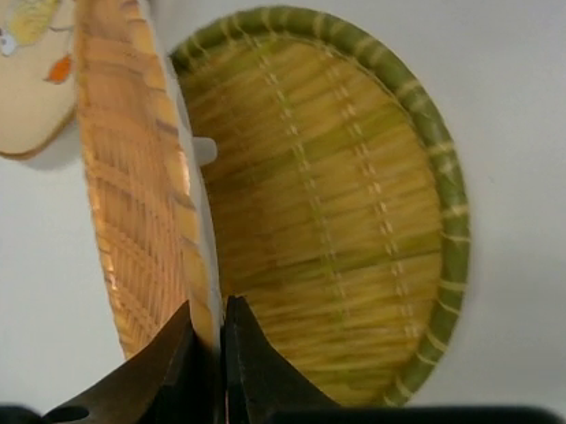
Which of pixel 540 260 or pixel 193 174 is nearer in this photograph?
pixel 193 174

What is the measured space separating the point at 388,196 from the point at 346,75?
4.6 centimetres

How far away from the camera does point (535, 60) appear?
17.9 cm

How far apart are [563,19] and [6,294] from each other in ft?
1.196

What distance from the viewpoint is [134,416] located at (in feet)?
0.229

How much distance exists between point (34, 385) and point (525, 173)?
0.330 meters

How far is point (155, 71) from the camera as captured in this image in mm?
126

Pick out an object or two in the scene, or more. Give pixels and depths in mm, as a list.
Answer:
- green-rimmed plate [342,212]: 207 mm
- held plate [130,183]: 220 mm

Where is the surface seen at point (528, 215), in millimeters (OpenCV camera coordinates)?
(79, 1, 181)

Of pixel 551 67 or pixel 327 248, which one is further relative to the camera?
pixel 327 248

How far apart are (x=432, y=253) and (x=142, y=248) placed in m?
0.112

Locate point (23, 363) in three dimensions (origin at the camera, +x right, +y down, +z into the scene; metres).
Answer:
(-0.182, 0.106, 0.360)

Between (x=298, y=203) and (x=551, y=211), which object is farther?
(x=298, y=203)

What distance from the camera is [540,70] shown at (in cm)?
17.8

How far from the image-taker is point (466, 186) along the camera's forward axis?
191 mm

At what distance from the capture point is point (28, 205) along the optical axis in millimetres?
346

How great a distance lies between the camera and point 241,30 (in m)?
0.222

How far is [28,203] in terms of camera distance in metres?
0.346
